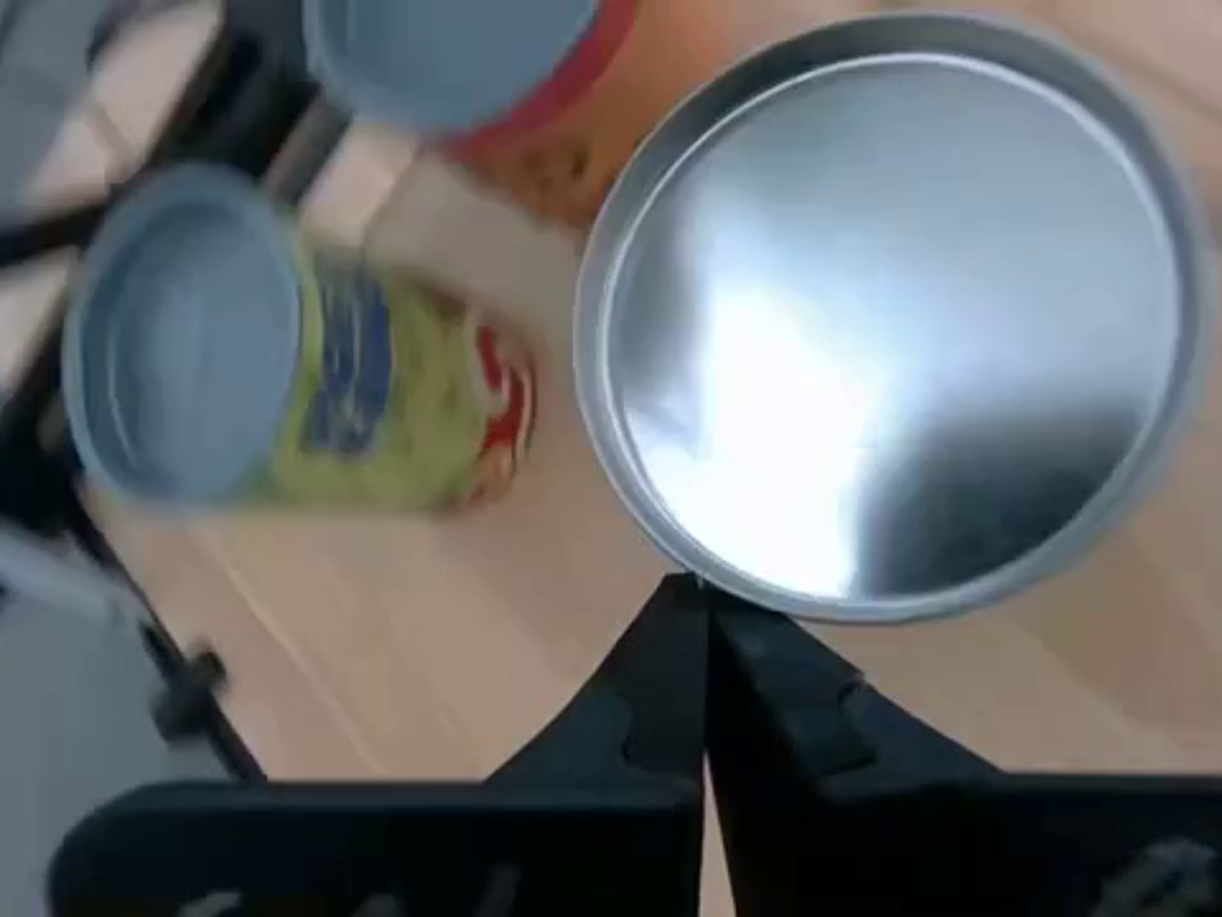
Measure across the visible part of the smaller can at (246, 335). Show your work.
Physical size ≈ 9.8 cm
Edge pixels: (67, 332), (518, 342)
Size in pixels = √((518 − 67)² + (342 − 332)²) = 451 px
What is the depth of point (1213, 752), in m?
0.27
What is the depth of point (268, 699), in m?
0.45
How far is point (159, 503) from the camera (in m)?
0.16
